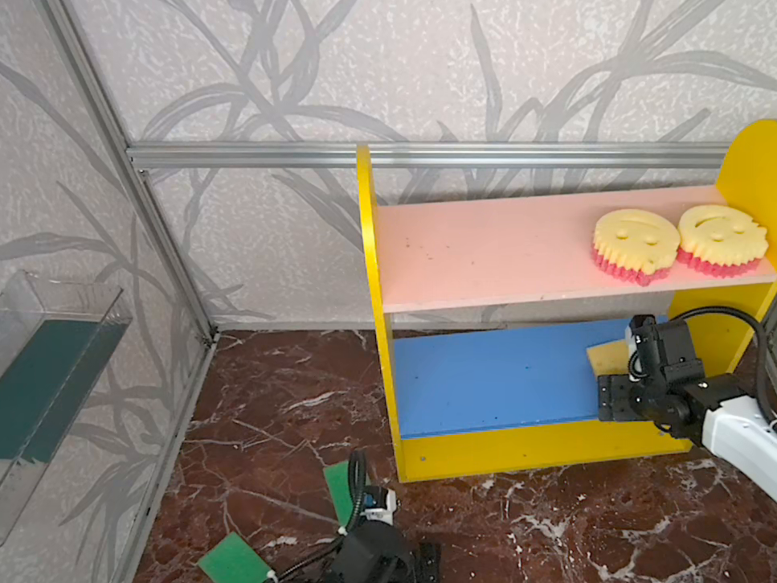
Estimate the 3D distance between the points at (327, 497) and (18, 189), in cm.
60.4
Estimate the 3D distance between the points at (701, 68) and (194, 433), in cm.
103.6
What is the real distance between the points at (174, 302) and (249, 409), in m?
0.276
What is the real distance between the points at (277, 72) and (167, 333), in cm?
54.0
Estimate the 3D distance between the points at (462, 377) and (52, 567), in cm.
64.3
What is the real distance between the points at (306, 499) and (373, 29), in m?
0.727
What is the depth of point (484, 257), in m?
0.749
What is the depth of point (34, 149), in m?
0.790
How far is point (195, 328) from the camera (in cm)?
123.3
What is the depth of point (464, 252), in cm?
75.7
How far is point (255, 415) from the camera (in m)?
1.100
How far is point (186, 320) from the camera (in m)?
1.208
